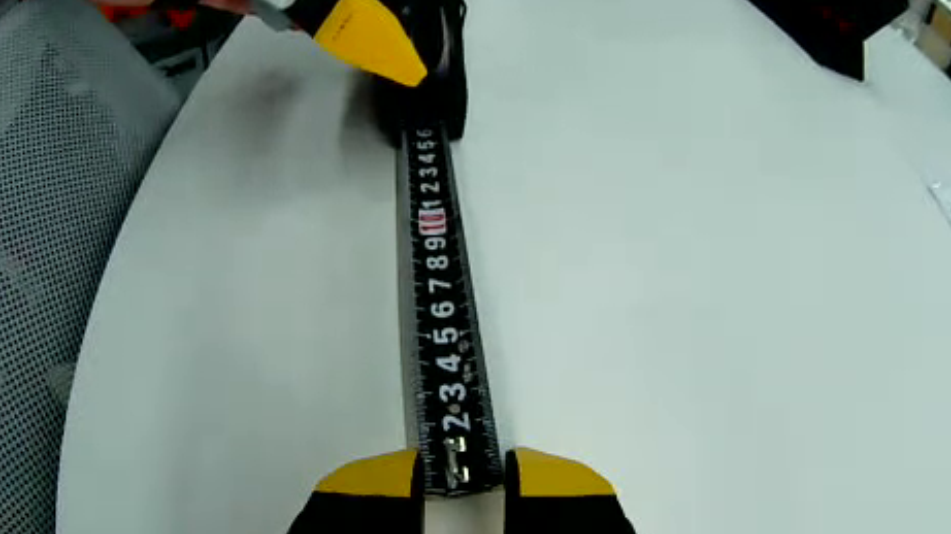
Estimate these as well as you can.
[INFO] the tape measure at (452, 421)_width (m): 0.023
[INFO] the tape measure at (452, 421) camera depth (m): 0.114
